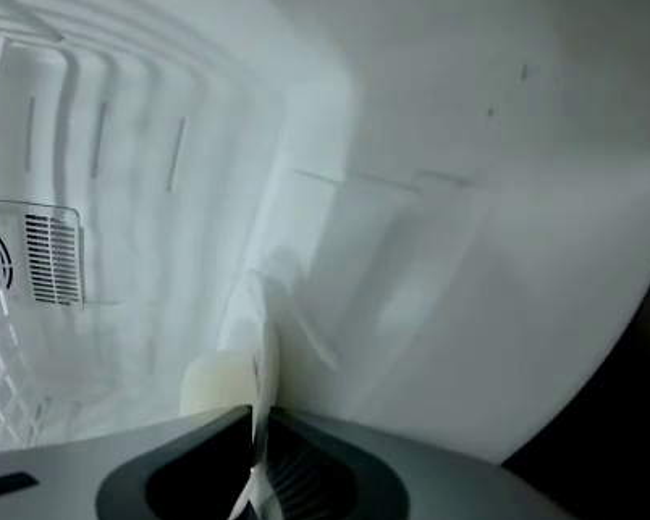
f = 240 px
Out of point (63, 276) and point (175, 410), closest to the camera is point (63, 276).
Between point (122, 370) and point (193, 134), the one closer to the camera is point (193, 134).
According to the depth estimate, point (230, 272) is 0.21 meters from the camera.
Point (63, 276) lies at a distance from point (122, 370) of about 0.13 meters.
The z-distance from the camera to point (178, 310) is 0.20 meters.
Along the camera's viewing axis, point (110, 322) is 0.17 meters out.
